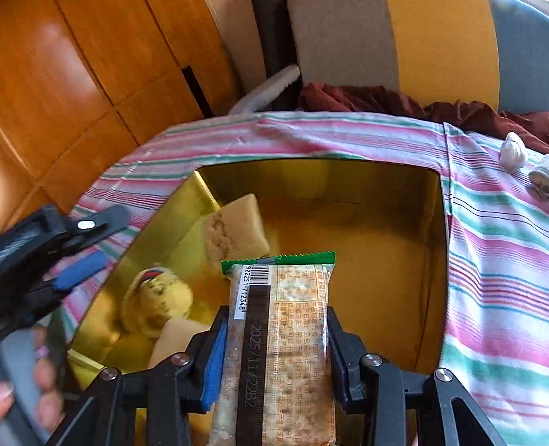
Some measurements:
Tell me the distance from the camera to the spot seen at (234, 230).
Depth: 224 millimeters.

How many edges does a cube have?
Twelve

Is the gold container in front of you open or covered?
Open

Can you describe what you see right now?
My black gripper is holding a clear snack packet with a green top edge over an open gold box containing a few items, set on a striped pink, white and green cloth.

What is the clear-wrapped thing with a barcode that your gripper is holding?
A packet of snack food

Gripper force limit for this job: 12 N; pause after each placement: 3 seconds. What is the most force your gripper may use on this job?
12 N

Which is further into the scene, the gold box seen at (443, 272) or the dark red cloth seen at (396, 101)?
The dark red cloth is the more distant one.

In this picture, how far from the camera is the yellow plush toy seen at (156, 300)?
It's roughly 169 millimeters from the lens.

